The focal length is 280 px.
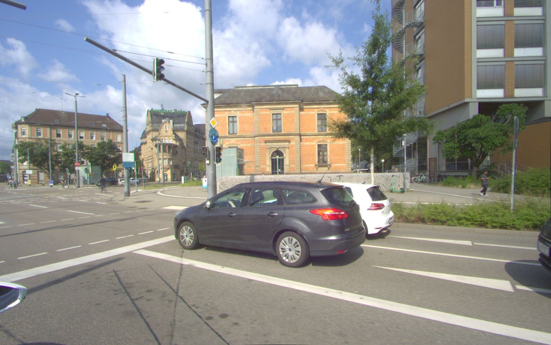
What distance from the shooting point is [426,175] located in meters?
32.1

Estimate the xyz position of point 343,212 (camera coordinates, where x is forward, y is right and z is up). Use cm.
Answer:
(495, 119, -58)

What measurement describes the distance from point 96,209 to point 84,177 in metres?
58.1

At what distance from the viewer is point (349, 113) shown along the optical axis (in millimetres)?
9785

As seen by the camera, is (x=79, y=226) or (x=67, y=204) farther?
(x=67, y=204)

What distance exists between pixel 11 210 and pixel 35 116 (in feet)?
260

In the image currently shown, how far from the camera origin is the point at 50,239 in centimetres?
758

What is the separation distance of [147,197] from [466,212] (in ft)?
71.3

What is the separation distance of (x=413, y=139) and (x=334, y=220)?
3418cm

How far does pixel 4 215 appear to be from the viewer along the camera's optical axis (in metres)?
13.1

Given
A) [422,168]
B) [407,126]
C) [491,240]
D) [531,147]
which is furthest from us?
[422,168]

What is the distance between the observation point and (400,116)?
10470mm

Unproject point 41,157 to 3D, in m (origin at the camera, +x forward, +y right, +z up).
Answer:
(66.44, -55.21, 4.71)

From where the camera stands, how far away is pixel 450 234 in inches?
309

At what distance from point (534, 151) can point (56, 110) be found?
102103 millimetres

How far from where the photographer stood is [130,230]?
8825 millimetres

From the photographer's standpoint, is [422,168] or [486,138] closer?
[486,138]

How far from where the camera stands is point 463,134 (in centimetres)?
2460

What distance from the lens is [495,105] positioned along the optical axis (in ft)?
87.8

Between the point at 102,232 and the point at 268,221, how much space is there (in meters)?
6.31

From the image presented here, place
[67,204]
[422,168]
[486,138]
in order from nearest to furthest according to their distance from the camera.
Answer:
[67,204] → [486,138] → [422,168]

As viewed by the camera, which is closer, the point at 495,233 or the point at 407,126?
the point at 495,233

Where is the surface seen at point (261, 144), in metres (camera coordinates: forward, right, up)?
(38.33, -1.93, 4.30)
